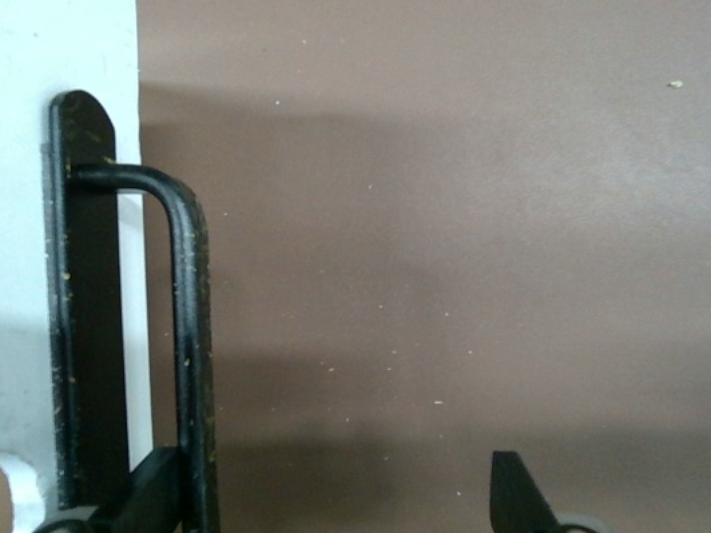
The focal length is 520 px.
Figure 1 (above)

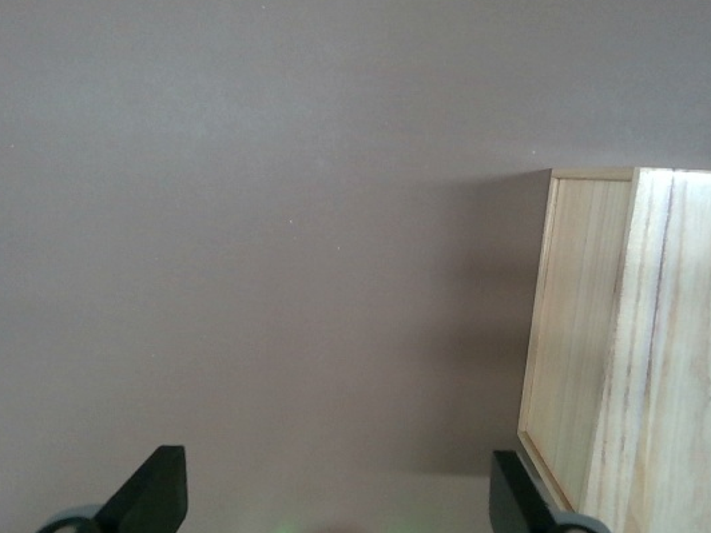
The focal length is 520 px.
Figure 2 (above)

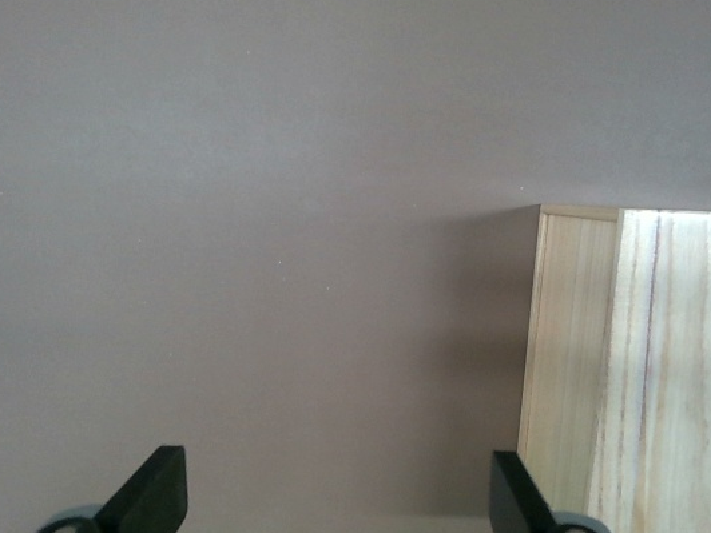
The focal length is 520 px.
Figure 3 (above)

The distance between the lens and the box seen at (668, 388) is 42 centimeters.
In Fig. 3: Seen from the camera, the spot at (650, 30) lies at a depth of 59 centimeters.
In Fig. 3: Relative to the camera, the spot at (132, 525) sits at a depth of 12 centimeters.
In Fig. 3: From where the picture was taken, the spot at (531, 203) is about 62 centimeters away.
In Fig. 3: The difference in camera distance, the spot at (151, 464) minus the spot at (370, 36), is -46 centimeters.
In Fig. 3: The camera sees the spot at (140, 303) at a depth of 65 centimeters.
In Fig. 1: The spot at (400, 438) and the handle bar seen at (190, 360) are 18 centimeters apart.
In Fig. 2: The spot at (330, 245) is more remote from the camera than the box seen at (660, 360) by 21 centimeters.
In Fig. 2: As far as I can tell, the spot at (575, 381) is 51 centimeters from the camera.
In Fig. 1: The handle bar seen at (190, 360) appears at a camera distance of 14 centimeters.
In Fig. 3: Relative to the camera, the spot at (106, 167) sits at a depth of 63 centimeters.
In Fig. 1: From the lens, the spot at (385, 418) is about 29 centimeters away.
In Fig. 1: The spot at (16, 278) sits 13 centimeters from the camera.
